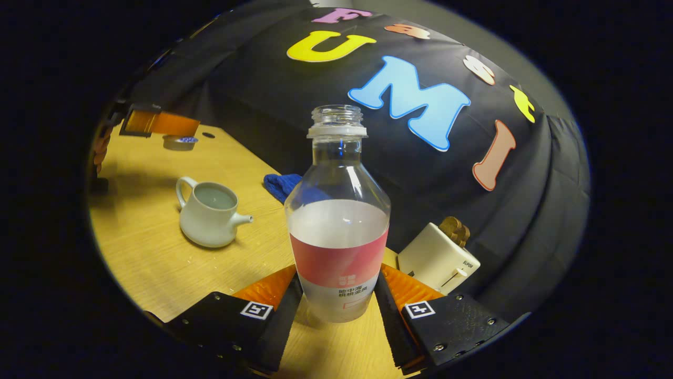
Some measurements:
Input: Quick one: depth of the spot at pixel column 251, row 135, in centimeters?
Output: 53.4 centimeters
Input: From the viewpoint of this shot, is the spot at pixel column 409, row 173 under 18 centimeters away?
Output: no
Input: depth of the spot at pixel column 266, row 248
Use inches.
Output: 8.5 inches
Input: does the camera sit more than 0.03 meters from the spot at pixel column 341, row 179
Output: yes
